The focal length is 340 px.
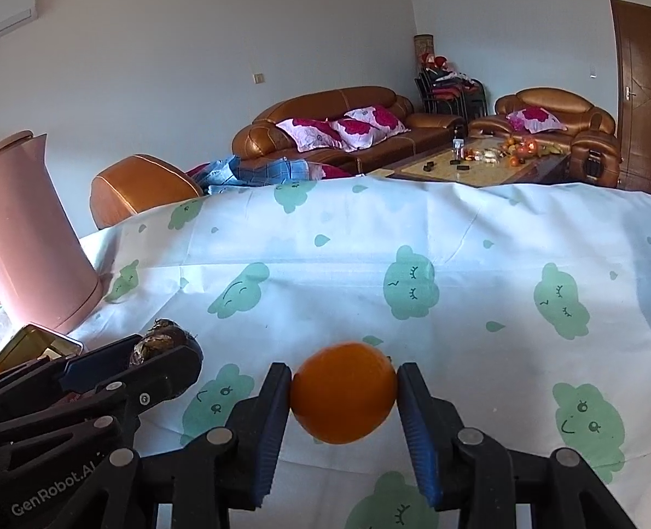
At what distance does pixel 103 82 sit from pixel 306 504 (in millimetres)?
2630

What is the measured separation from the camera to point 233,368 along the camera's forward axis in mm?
216

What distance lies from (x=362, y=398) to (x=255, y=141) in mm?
2506

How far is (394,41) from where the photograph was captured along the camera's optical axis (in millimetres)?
3420

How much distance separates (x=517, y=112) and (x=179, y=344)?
3560 millimetres

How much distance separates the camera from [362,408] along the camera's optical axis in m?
0.102

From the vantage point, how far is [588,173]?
7.023ft

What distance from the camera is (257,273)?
0.301 metres

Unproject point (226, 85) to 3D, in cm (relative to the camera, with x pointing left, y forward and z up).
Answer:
(81.5, 237.0, 146.4)

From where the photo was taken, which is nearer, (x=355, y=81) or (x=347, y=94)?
(x=347, y=94)

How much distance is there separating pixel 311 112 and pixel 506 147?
1627 mm

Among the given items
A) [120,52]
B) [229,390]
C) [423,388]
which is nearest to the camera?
[423,388]

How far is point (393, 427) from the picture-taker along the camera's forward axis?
0.158m

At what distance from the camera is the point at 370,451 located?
14.9cm

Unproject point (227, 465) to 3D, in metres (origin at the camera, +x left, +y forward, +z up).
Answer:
(0.024, 0.068, -0.048)

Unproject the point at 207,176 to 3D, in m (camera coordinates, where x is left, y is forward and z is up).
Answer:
(0.511, 1.359, 0.384)

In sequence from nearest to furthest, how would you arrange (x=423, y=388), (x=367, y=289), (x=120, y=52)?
(x=423, y=388) < (x=367, y=289) < (x=120, y=52)

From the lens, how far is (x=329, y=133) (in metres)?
2.356

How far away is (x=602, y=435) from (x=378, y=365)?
13.7 cm

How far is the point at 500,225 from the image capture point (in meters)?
0.245

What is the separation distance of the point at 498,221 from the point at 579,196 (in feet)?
0.295

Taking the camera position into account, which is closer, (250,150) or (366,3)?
(250,150)

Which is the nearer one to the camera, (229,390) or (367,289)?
(229,390)
